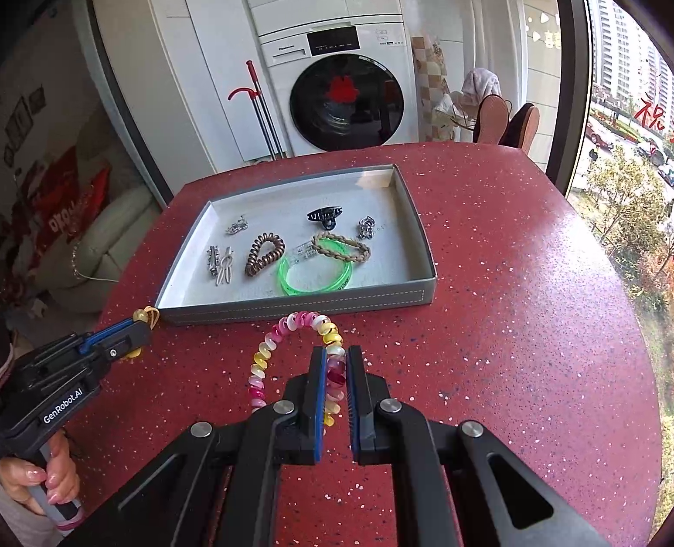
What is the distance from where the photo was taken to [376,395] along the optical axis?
82 millimetres

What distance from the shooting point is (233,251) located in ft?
1.087

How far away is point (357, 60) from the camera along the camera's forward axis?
842 millimetres

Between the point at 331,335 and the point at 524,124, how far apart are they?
91.3cm

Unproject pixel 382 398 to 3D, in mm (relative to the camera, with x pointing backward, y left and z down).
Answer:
(-80, -15, 41)

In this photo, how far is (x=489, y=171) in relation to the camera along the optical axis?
0.370m

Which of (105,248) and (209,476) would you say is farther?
(105,248)

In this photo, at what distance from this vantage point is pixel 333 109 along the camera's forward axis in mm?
1027

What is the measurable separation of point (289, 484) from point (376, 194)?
1.140ft

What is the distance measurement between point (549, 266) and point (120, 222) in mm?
1292

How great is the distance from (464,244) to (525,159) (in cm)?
31.3

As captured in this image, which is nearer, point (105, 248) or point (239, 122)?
point (105, 248)

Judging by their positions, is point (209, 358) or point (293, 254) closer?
point (209, 358)

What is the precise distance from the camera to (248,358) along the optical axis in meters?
0.230

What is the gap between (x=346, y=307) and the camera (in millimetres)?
236

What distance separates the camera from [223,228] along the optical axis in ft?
1.228

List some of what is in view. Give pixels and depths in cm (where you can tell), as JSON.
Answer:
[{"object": "red table", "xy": [515, 339], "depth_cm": 19.4}, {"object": "pink-and-yellow spiral bracelet", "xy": [293, 334]}]

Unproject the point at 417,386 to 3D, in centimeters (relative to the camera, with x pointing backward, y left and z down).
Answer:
(-18.9, -6.3, 8.7)
